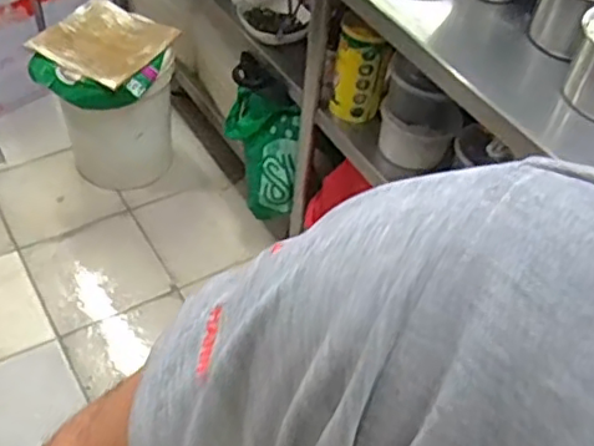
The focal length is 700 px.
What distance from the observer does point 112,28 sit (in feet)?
5.86

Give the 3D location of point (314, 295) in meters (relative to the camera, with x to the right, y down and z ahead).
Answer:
(0.005, 0.021, 0.201)

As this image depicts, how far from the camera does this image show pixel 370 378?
176 mm

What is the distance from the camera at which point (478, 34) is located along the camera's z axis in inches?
41.04

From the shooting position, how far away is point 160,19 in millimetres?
1927

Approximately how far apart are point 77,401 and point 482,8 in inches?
43.53

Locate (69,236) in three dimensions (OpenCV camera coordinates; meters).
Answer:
(-0.585, 0.034, 1.788)

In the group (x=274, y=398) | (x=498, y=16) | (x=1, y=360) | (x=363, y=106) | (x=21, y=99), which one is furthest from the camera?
(x=21, y=99)

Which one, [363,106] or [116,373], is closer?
[363,106]

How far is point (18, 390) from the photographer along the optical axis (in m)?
1.49

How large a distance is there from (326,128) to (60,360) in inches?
30.67

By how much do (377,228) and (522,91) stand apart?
0.86 metres

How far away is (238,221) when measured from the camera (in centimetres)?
190.9

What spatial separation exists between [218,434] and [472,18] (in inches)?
37.47

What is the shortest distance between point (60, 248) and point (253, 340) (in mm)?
1640

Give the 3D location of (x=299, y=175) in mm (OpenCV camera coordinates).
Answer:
(5, -106, 1574)

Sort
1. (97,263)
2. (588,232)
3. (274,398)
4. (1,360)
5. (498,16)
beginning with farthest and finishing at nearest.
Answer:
(97,263), (1,360), (498,16), (274,398), (588,232)

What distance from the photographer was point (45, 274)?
5.543ft

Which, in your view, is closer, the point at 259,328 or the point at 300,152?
the point at 259,328

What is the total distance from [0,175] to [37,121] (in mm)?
209

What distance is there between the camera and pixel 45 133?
1986 mm

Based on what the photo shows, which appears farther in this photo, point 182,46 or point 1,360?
point 182,46

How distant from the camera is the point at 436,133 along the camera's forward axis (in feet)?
4.00
